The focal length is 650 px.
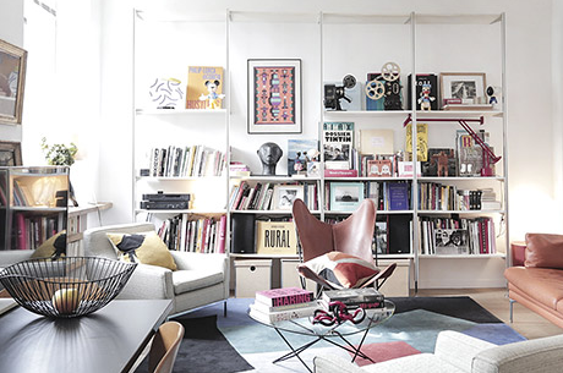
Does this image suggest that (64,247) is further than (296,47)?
No

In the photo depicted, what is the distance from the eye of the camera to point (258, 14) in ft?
20.1

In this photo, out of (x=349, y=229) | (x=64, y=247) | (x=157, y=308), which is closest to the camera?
(x=157, y=308)

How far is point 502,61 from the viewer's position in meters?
6.25

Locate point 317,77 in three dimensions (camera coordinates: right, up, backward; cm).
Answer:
(36, 108, -636)

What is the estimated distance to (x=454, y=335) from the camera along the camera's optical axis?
2243 mm

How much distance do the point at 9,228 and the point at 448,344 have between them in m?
2.86

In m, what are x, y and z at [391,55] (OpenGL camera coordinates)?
(1.09, 1.31, -6.35)

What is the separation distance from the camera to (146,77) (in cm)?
644

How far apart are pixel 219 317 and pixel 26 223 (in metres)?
1.67

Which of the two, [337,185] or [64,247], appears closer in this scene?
[64,247]

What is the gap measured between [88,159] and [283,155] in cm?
185

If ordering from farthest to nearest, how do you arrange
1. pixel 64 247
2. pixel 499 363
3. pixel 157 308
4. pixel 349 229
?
pixel 349 229 > pixel 64 247 > pixel 157 308 > pixel 499 363

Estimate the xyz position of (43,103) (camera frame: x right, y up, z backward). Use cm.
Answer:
(-209, 74, -578)

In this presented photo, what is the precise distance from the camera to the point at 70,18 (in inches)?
242

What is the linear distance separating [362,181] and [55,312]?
4456mm

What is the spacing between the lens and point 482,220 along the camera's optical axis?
615cm

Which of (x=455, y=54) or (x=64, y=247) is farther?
(x=455, y=54)

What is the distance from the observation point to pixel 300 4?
6.31 meters

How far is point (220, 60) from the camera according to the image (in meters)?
6.42

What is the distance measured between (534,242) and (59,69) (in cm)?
441

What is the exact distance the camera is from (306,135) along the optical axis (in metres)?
6.39

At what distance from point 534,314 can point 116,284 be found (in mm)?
4101
